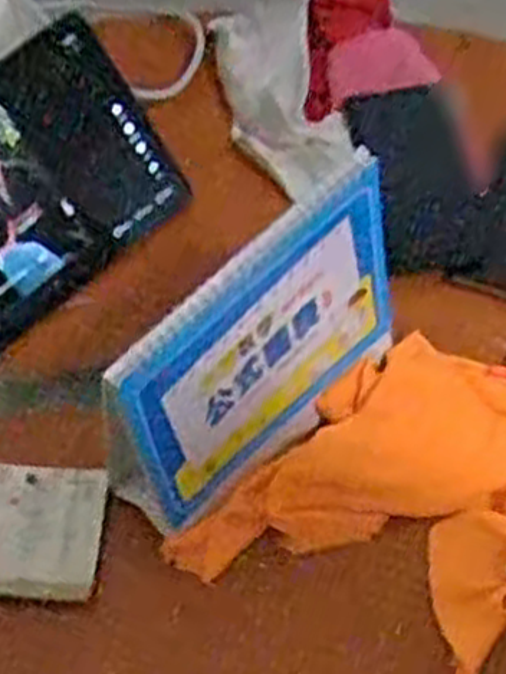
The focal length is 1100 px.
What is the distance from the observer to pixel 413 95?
904mm

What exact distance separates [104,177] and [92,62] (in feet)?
0.249

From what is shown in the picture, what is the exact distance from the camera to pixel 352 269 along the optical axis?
68.2cm

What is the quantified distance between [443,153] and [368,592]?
422 millimetres

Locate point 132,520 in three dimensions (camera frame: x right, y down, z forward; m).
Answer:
(-0.076, 0.116, 0.687)

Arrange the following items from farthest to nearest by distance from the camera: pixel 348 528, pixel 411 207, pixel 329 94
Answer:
pixel 411 207, pixel 329 94, pixel 348 528

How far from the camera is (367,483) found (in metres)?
0.689

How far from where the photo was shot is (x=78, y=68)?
2.540 ft

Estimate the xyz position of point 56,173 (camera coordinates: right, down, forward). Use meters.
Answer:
(-0.135, -0.111, 0.772)

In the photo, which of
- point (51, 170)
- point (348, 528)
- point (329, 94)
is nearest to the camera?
point (348, 528)

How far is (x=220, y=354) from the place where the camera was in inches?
24.50

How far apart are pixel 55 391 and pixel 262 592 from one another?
0.217m

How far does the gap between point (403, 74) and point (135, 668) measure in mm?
508

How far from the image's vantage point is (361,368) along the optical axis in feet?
2.435

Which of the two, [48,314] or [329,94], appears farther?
[329,94]

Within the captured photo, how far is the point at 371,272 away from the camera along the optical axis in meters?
0.695

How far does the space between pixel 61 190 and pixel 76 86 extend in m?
0.070

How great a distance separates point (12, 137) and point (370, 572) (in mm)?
372

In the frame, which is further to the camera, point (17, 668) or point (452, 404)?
point (452, 404)

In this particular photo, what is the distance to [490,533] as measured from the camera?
2.215 ft

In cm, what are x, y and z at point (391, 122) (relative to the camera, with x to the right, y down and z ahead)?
(11.4, -17.4, 93.7)

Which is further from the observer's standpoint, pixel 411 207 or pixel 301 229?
pixel 411 207

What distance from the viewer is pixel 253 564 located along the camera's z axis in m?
0.677
